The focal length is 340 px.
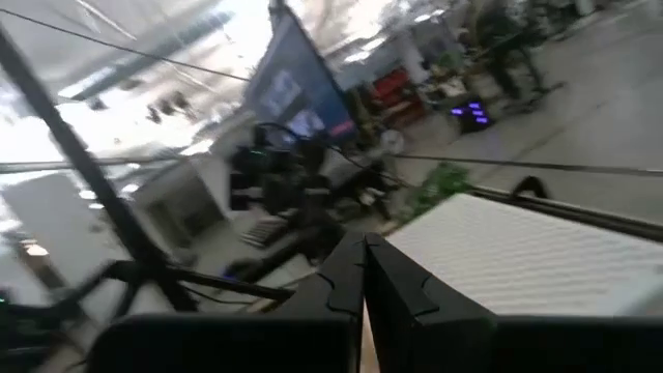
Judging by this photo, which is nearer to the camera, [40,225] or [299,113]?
[299,113]

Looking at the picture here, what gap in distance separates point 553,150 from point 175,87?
4291 millimetres

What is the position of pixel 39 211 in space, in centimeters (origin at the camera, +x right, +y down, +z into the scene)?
(-338.9, 28.5, 385.5)

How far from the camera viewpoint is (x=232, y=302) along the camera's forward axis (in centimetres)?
85.3

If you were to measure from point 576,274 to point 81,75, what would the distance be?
447.4 centimetres

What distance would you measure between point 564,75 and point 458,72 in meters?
1.42

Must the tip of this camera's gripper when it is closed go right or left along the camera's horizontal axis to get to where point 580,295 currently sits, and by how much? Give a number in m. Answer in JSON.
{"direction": "right", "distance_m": 0.163}

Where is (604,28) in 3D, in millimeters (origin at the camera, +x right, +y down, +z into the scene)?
(4215, -2459, 5154)

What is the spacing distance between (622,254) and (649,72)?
179.59 inches

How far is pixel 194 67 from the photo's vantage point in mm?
4176

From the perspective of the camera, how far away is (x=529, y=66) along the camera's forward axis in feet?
14.90

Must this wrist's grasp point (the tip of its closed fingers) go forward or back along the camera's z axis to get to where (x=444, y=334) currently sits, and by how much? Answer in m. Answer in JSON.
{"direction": "back", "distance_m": 0.061}

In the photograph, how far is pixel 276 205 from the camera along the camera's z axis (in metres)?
0.56

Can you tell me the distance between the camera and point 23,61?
2.229ft

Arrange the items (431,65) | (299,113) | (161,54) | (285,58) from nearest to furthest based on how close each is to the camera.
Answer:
(285,58)
(299,113)
(161,54)
(431,65)

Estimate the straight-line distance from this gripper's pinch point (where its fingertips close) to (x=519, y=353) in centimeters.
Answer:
7.4

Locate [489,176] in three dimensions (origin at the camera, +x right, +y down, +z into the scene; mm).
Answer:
(1507, -102, 3208)

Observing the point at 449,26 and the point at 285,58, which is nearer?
the point at 285,58

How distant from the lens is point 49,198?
155.69 inches

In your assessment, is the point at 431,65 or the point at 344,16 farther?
the point at 431,65

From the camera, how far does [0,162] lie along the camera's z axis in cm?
350.2

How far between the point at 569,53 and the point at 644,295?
20.619 ft

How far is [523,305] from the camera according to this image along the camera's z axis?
25.0 centimetres

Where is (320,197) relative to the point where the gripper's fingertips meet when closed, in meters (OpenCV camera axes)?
(-0.032, 0.000, 0.521)

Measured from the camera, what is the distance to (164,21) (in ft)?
12.15

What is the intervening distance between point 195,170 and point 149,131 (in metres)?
0.79

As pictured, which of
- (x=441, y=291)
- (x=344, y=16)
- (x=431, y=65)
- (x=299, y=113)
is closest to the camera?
(x=441, y=291)
